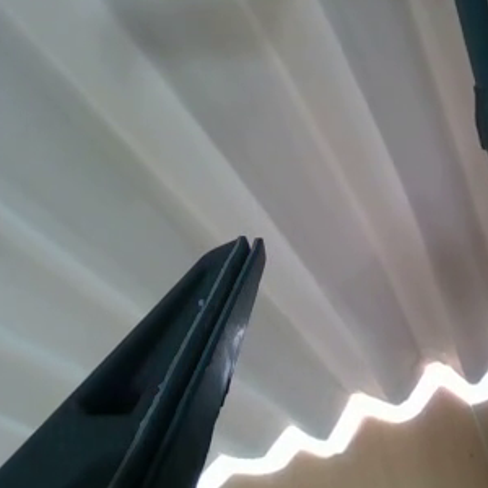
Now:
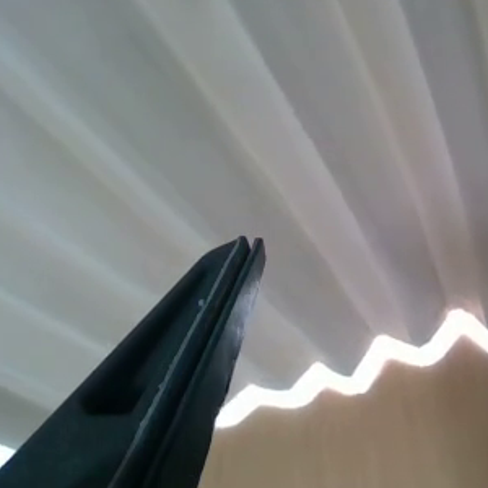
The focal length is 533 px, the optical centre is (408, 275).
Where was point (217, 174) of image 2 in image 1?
[167, 250]
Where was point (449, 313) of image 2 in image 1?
[426, 367]
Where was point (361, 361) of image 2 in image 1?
[337, 422]
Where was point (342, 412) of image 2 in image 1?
[319, 474]
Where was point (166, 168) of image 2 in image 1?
[110, 249]
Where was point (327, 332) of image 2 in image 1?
[298, 396]
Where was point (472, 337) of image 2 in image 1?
[450, 389]
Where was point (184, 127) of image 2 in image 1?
[127, 205]
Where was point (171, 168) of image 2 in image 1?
[116, 248]
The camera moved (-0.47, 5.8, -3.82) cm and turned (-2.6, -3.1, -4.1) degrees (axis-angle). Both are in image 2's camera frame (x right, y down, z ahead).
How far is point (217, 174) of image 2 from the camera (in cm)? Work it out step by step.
Same point in image 1: (167, 250)
Lens distortion: small
Corrected for the turn = (167, 250) rotated by (2.6, 3.1, 4.1) degrees = (203, 211)
Shift in y = 211 - 174 = 37 px
Pixels from centre = 211 - 275 = -64 px
Depth = (focal length * move down - pixels from centre * move ahead) / shift = (533 * 5.8 - (-64) * (-3.82)) / 37 = (3091.4 - 244.48) / 37 = 2846.92 / 37 = 76.9 cm
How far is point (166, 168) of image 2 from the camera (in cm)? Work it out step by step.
Same point in image 1: (110, 249)
Lens distortion: small
Corrected for the turn = (110, 249) rotated by (2.6, 3.1, 4.1) degrees = (149, 206)
Shift in y = 206 - 168 = 38 px
Pixels from centre = 206 - 275 = -69 px
Depth = (focal length * move down - pixels from centre * move ahead) / shift = (533 * 5.8 - (-69) * (-3.82)) / 38 = (3091.4 - 263.58) / 38 = 2827.82 / 38 = 74.4 cm
